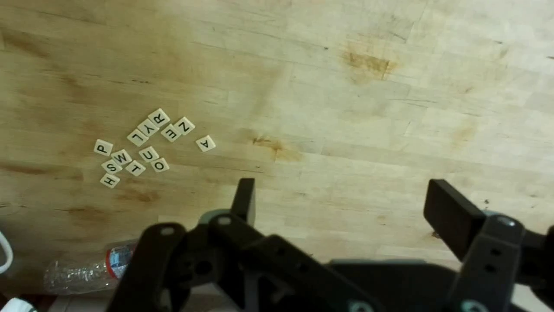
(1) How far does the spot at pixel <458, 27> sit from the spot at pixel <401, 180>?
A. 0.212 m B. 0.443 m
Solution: A. 0.212 m
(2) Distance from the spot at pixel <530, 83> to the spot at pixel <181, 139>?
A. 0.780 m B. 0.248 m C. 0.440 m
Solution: C. 0.440 m
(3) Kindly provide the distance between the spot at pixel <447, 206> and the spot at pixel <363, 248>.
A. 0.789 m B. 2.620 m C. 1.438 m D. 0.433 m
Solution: D. 0.433 m
